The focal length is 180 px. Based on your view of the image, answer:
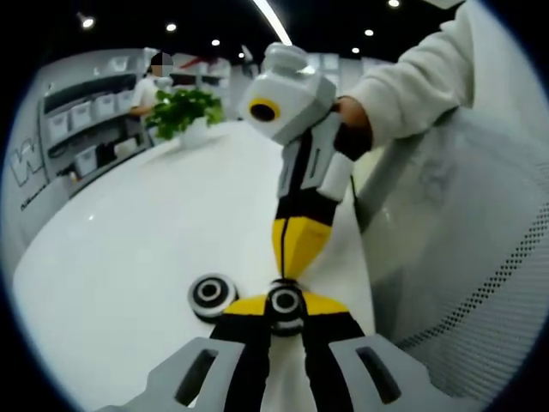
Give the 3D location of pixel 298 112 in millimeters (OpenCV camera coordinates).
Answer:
(14, -79, 131)

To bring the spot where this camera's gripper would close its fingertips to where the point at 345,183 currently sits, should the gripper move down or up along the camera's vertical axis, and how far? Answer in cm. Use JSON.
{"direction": "up", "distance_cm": 7.8}

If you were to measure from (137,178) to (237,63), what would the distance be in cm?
532.7

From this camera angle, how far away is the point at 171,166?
0.51 meters

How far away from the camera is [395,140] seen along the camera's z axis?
0.21 metres

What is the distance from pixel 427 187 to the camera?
0.15 meters

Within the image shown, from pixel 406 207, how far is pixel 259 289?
0.18m

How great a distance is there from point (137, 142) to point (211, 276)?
2.93 m

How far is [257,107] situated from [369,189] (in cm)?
19.6

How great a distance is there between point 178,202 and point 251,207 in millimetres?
146

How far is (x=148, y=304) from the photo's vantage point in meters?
0.13

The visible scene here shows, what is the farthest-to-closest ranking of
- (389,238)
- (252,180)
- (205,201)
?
(252,180), (205,201), (389,238)

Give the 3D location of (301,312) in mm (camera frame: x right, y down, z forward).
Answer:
(14, 72, 114)

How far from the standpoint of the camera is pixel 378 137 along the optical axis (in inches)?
6.72

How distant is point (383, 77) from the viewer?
150mm

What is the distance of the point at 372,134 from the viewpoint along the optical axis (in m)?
0.17

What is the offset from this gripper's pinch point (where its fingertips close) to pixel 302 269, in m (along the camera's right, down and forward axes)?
(0.012, -0.015, 0.015)

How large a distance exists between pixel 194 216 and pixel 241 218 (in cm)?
7.7

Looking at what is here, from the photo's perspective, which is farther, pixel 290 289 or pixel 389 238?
pixel 389 238

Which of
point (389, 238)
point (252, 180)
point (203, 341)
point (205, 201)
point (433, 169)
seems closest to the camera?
point (203, 341)

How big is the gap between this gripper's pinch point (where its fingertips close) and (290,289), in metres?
0.01

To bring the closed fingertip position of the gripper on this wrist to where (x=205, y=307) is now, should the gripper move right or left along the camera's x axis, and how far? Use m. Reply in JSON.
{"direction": "left", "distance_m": 0.061}

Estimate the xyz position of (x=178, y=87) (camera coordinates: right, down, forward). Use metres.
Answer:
(-1.699, -2.057, 2.154)

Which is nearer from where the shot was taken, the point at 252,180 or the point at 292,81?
the point at 292,81

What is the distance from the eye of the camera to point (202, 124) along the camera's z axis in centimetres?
68.7

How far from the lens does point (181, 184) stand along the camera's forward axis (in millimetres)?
362
